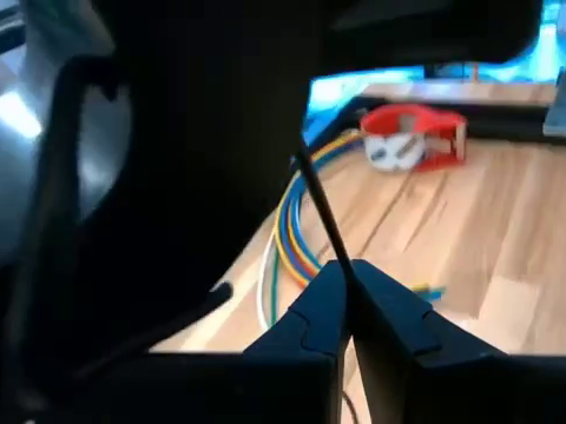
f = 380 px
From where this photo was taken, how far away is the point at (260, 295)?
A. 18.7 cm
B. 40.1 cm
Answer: B
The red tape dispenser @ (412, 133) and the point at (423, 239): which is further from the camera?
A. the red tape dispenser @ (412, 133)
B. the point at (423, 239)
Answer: A
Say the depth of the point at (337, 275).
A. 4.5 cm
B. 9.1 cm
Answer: B
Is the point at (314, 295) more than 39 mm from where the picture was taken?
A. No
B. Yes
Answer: B
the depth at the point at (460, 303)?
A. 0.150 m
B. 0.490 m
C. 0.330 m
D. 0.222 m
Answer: C
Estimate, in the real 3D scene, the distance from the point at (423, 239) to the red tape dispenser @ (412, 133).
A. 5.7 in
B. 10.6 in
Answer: A
